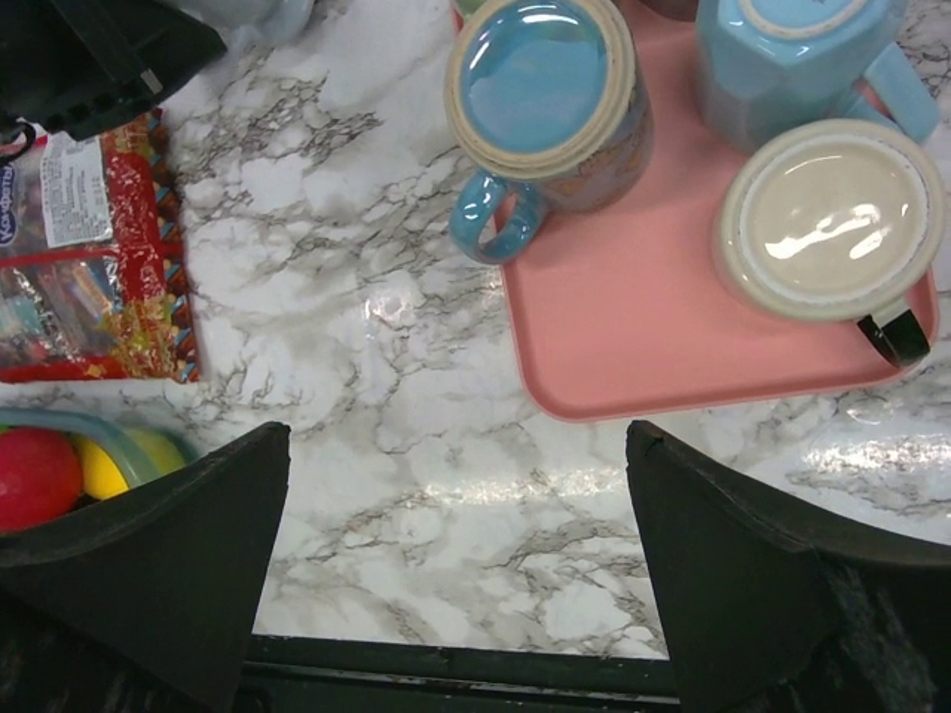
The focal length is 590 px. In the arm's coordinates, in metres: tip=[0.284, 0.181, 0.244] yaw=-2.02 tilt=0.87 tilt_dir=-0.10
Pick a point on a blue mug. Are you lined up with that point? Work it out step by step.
Blue mug: at (543, 89)
Spot straight below the gripper: (607, 368)
Offset right in the image ~ -0.007 m
Offset up in the image ~ 0.124 m
Image right, in the arm's axes = (cos(yaw), sin(yaw)) = (cos(-2.02), sin(-2.02)) = (-0.434, -0.901)
Image up, in the arm's axes = (-sin(yaw), cos(yaw)) = (0.901, -0.434)
Move = offset right * image right + offset up * image up = -0.007 * (-0.434, -0.901) + 0.124 * (0.901, -0.434) = (0.115, -0.048) m
Target = tip + move = (0.284, 0.181) + (0.115, -0.048) = (0.399, 0.133) m
Length of the move = sqrt(0.115**2 + (-0.048)**2) = 0.125 m
Lined up (within 0.02 m)? 0.125 >= 0.02, so no
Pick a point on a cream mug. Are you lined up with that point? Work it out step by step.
Cream mug: at (825, 223)
Spot straight below the gripper: (607, 368)
Offset right in the image ~ 0.103 m
Offset up in the image ~ 0.068 m
Image right, in the arm's axes = (cos(yaw), sin(yaw)) = (cos(-2.02), sin(-2.02)) = (-0.434, -0.901)
Image up, in the arm's axes = (-sin(yaw), cos(yaw)) = (0.901, -0.434)
Move = offset right * image right + offset up * image up = 0.103 * (-0.434, -0.901) + 0.068 * (0.901, -0.434) = (0.017, -0.122) m
Target = tip + move = (0.284, 0.181) + (0.017, -0.122) = (0.301, 0.059) m
Length of the move = sqrt(0.017**2 + (-0.122)**2) = 0.123 m
Lined up (within 0.02 m)? 0.123 >= 0.02, so no
